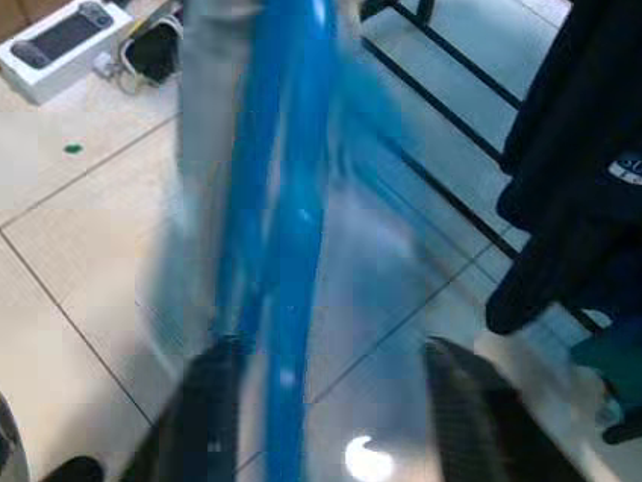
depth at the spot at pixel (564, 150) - 586 mm
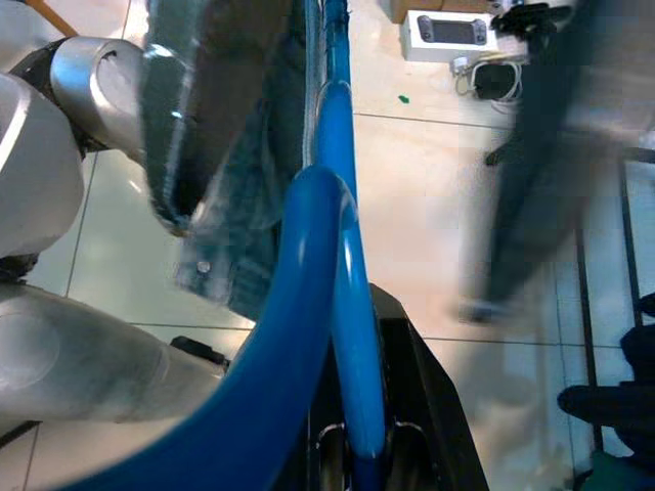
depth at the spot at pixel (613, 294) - 1010 mm
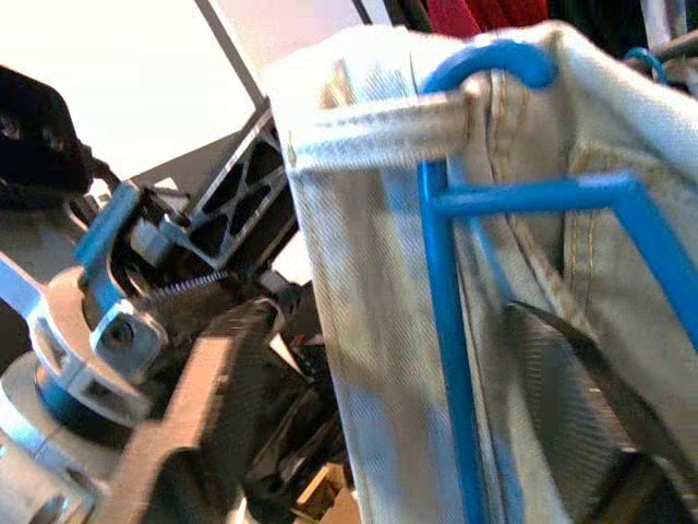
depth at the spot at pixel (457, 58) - 87 mm
